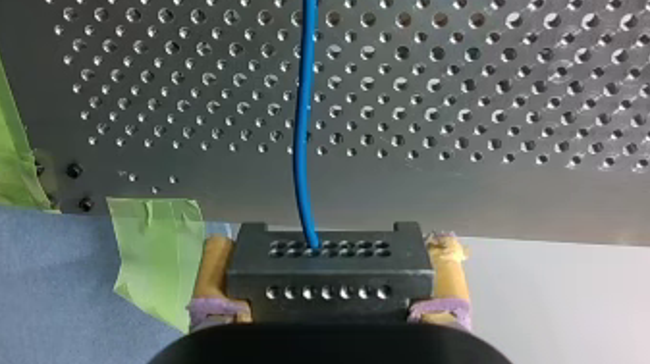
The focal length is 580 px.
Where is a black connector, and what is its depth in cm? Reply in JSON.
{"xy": [328, 262], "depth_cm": 12.1}
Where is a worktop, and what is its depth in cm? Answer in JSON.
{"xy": [514, 70], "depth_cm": 33.5}
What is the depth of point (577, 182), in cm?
37.1
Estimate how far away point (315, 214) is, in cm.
41.6
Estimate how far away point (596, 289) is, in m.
0.42
